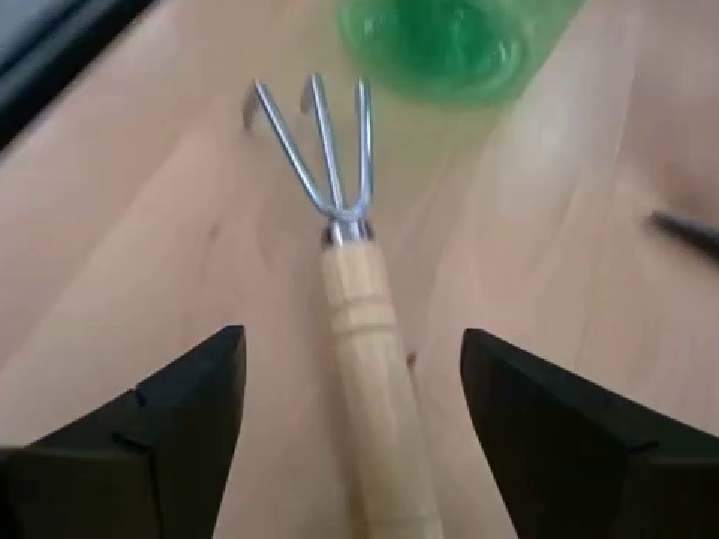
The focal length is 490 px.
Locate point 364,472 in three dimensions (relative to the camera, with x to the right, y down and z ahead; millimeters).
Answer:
(1, 48, 116)

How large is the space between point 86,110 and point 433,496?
0.531ft

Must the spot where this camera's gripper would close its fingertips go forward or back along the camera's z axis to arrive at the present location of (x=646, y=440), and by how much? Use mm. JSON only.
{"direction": "back", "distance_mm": 46}

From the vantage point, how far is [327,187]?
0.161 meters

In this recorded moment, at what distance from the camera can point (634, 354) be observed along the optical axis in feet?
0.504

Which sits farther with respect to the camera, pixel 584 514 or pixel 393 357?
pixel 393 357

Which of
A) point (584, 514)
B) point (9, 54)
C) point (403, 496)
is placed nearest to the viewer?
point (584, 514)

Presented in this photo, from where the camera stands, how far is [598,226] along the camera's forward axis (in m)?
0.174

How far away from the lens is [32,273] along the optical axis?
0.429ft

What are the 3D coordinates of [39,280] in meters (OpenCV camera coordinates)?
(-0.091, 0.003, 0.130)

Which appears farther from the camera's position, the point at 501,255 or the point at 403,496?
the point at 501,255

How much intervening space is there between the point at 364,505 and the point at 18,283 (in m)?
0.111

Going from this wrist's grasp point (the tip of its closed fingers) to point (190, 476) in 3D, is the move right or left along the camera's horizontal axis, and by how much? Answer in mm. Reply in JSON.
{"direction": "left", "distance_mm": 25}

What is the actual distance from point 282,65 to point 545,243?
115mm

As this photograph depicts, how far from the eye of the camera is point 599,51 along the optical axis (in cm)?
21.8

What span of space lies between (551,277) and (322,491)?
0.096 meters

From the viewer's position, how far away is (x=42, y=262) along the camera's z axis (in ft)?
0.435

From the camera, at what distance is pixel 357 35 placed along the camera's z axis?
0.189 metres

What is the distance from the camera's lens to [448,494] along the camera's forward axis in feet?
0.412

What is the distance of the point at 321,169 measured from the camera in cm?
16.5

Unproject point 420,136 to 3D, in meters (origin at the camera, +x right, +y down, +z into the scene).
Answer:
(0.021, -0.048, 0.178)

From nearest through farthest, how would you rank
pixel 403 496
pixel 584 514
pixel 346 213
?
pixel 584 514 → pixel 403 496 → pixel 346 213

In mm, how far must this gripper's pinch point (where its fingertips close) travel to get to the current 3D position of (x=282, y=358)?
33

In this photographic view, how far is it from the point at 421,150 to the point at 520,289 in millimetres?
59

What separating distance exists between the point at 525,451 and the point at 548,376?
0.043 ft

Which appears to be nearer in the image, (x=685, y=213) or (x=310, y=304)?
(x=310, y=304)

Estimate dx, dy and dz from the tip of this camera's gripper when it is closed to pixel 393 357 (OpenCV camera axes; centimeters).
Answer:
(0.8, 0.4, 1.2)
